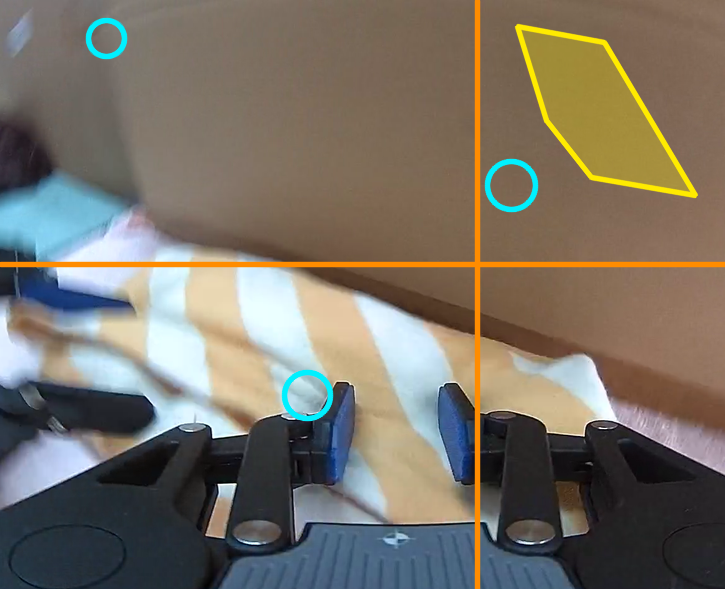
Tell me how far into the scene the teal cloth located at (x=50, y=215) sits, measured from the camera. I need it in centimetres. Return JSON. {"estimate_cm": 37.6}
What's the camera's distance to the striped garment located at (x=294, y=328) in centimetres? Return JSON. {"estimate_cm": 17.3}
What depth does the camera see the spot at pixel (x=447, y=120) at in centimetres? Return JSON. {"estimate_cm": 17.5}
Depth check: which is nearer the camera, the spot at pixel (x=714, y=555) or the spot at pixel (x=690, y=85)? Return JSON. {"estimate": "spot at pixel (x=714, y=555)"}
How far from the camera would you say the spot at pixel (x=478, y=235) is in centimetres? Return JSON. {"estimate_cm": 19.6}
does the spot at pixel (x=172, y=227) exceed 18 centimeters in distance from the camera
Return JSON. {"estimate": true}
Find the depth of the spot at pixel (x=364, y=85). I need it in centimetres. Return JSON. {"estimate_cm": 18.7}
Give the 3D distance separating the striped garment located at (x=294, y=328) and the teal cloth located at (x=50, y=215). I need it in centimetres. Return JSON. {"estimate_cm": 35.7}
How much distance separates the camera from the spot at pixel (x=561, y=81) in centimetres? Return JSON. {"estimate_cm": 14.1}
